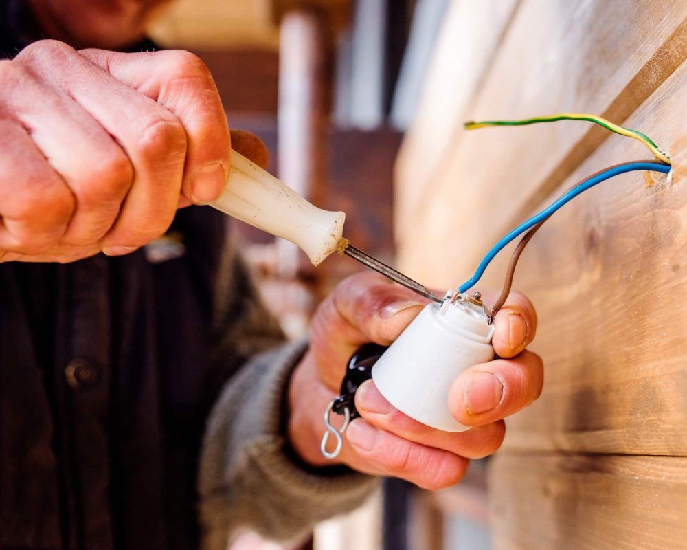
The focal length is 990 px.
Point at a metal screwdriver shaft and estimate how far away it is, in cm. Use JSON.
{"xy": [389, 272], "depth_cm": 39.1}
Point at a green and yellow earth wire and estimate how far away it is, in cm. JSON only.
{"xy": [577, 117], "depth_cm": 37.7}
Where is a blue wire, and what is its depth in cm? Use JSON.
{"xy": [555, 207], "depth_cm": 36.6}
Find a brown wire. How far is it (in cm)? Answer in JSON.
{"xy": [532, 234], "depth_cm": 38.3}
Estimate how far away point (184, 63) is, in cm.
36.2
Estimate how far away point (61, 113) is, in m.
0.348
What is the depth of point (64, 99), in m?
0.354
